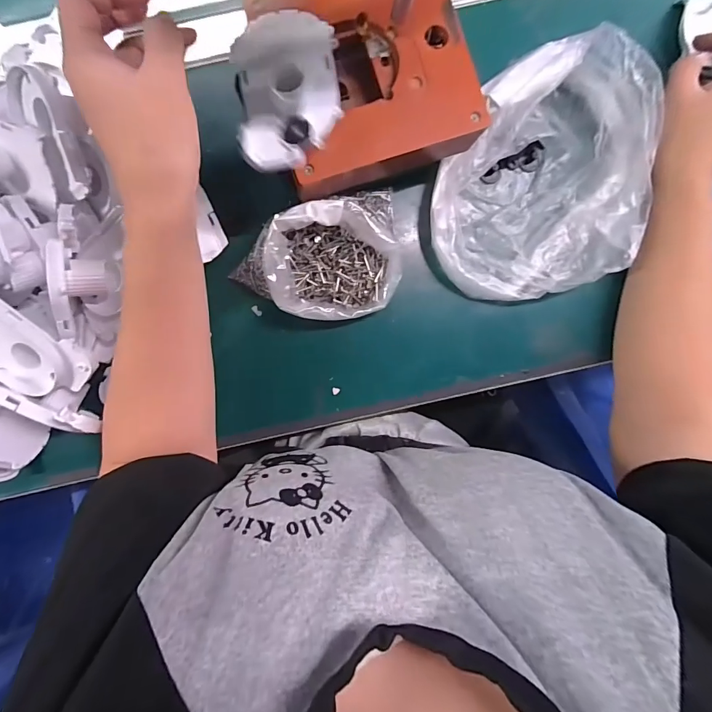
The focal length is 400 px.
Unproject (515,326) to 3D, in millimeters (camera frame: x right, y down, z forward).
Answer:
(140, -30, 379)

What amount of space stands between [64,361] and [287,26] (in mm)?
287

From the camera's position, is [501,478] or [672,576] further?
[501,478]

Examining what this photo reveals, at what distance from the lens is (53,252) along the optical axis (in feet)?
0.819

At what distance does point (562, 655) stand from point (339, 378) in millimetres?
230

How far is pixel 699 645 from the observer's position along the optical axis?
203 millimetres

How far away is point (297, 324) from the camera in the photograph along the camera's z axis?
36.7 cm

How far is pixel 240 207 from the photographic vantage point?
34.6 centimetres

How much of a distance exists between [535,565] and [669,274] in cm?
26.7

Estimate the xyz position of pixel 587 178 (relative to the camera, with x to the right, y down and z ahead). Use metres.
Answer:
(0.199, -0.158, 0.364)

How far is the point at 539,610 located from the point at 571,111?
385 millimetres

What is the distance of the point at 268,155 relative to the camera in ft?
0.855

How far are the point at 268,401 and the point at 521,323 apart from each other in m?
0.238

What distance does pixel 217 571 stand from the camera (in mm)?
219

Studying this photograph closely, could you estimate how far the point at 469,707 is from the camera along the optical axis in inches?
7.41

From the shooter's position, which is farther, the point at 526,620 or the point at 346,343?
the point at 346,343

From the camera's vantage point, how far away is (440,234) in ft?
1.143

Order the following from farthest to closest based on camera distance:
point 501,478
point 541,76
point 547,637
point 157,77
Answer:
point 541,76 → point 501,478 → point 547,637 → point 157,77

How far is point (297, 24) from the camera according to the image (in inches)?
9.86

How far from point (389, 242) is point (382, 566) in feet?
0.759

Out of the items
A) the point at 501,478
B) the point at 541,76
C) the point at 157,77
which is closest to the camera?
the point at 157,77

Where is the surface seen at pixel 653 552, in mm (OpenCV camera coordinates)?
(151, 99, 238)

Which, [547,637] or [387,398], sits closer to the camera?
[547,637]
